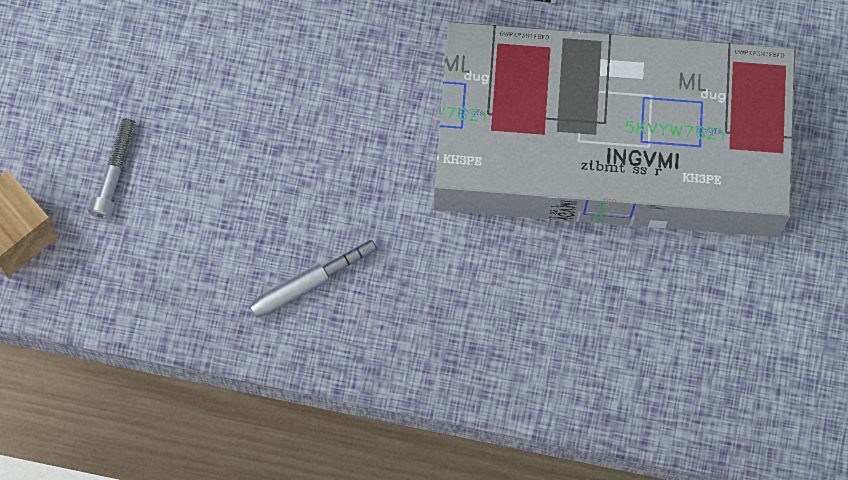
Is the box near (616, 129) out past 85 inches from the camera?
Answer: no
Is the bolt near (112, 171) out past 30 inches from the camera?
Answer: yes
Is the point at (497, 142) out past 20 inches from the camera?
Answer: yes
